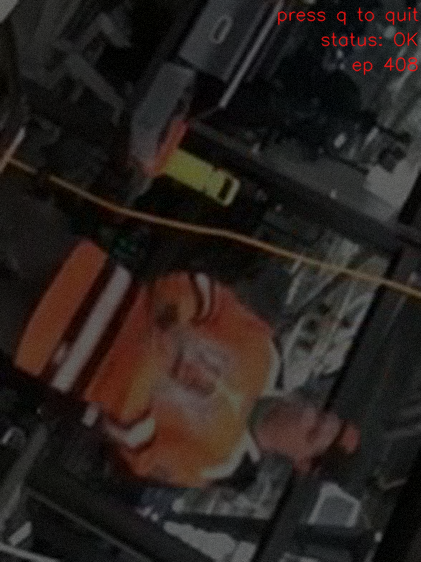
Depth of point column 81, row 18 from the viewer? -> 3.14 m
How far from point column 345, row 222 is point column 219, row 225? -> 0.44 m
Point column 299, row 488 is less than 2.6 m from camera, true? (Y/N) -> N
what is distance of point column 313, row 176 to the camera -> 3.53 m
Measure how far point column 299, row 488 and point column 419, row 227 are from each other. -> 1.00 m
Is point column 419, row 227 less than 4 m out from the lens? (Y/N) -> Y
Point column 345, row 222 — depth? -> 3.36 m
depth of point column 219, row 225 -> 3.38 m
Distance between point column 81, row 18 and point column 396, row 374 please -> 1.66 m
